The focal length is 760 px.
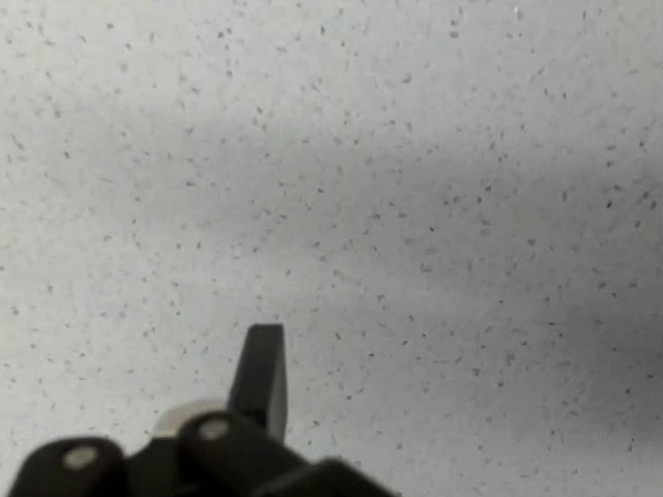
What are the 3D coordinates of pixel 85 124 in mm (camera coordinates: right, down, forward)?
(-98, -49, 304)

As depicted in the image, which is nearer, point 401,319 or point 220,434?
point 220,434

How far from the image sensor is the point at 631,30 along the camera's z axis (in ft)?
0.899

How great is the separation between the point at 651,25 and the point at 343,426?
0.206m

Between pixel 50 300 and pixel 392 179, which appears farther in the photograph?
pixel 50 300

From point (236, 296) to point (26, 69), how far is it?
4.80 inches

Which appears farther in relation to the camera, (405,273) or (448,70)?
(405,273)

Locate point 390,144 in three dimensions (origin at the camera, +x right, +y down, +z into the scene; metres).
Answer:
(0.023, -0.041, 0.296)

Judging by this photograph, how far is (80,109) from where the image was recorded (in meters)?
0.302

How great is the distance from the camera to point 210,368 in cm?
33.5

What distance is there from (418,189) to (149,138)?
0.357ft

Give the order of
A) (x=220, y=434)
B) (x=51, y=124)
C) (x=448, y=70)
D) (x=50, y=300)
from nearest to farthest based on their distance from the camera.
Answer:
(x=220, y=434) → (x=448, y=70) → (x=51, y=124) → (x=50, y=300)

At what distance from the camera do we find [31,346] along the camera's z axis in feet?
1.114

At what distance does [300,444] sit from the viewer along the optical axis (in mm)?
343

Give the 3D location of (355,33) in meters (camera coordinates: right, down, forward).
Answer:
(0.009, -0.080, 0.283)

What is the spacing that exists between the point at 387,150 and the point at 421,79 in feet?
0.098

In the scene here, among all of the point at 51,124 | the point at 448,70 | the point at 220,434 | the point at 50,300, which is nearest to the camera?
the point at 220,434

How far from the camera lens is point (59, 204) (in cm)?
31.6

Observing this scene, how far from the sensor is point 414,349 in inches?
12.71

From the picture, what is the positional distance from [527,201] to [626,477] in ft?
0.453

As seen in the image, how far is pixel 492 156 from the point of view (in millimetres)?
293

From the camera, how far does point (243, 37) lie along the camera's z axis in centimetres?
28.8

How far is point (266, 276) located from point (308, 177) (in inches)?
1.84
